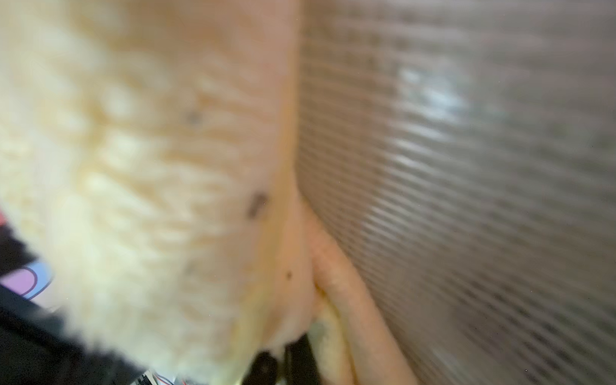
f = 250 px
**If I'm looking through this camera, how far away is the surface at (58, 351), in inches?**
Estimated at 3.1 in.

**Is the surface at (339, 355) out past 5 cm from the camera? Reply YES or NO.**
YES.

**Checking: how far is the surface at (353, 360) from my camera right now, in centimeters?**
Roughly 8.3 cm from the viewpoint.

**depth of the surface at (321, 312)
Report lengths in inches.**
The depth is 3.3 in.

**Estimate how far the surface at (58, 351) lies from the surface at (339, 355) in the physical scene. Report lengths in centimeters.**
approx 9.0 cm

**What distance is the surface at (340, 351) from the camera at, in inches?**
Depth: 3.2 in.

